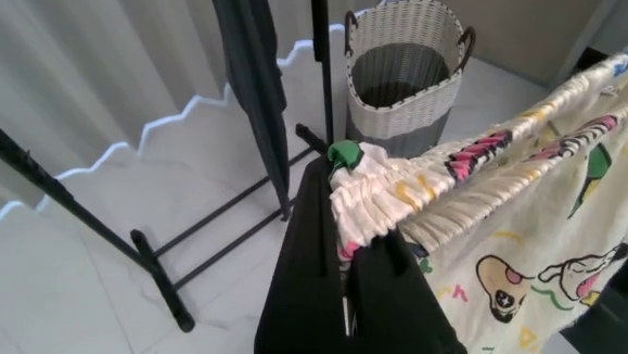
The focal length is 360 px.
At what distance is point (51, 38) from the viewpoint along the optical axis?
103.8 centimetres

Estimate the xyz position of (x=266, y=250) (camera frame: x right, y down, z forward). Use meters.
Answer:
(-0.156, 0.239, 1.135)

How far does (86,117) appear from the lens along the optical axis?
126.9cm

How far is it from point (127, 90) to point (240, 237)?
28.22 inches

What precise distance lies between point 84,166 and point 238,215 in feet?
2.27

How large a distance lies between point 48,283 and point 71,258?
95mm

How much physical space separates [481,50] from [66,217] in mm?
1845

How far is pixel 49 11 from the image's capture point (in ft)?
3.27

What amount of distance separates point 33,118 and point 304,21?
1.19 meters

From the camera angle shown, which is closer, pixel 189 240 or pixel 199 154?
pixel 189 240

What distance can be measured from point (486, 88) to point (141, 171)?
1.47 meters

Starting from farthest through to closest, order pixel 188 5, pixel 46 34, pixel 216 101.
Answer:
pixel 216 101 > pixel 188 5 > pixel 46 34

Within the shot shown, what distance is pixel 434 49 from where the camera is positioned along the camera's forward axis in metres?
1.19

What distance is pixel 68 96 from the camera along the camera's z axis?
3.879ft

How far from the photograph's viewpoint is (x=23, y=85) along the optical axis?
107.1 centimetres

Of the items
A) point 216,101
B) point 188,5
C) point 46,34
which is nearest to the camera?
point 46,34

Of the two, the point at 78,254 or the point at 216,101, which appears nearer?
the point at 78,254

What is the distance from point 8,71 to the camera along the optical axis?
1026 mm

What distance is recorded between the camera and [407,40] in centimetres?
122.8

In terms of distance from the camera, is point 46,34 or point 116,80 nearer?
point 46,34

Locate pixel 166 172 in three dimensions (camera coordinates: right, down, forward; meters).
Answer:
(-0.573, -0.018, 1.339)

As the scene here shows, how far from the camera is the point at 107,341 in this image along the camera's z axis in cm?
98.9

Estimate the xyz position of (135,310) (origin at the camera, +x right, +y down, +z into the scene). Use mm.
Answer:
(-543, 404, 1039)
